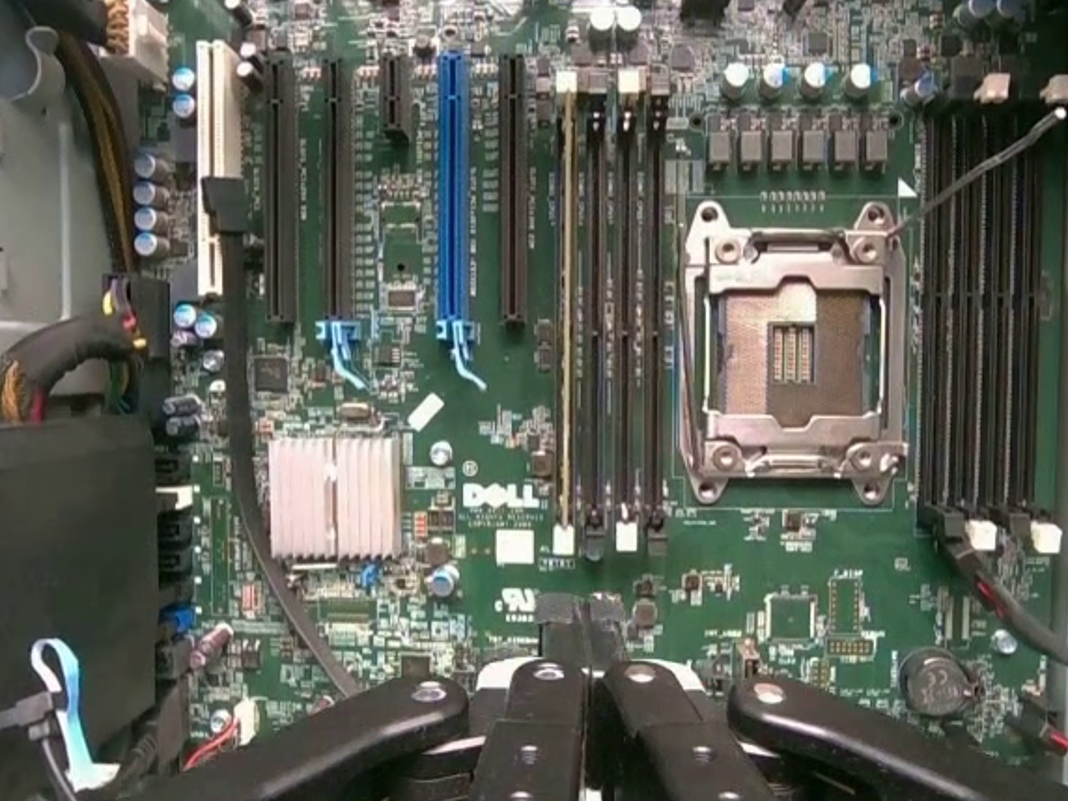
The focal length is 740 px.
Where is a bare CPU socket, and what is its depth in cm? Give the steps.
Position in the image: (792, 351)
Edges: (793, 228), (793, 477)
Span in pixels = 477 - 228 = 249 px
Physical span: about 8.4 cm
Distance = focal length * physical span / span in pixels = 740 * 8.4 / 249 = 25.0 cm
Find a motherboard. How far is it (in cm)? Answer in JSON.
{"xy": [497, 415], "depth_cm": 25.9}
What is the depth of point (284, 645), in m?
0.266
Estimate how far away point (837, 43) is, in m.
0.249
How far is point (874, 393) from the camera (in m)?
0.250
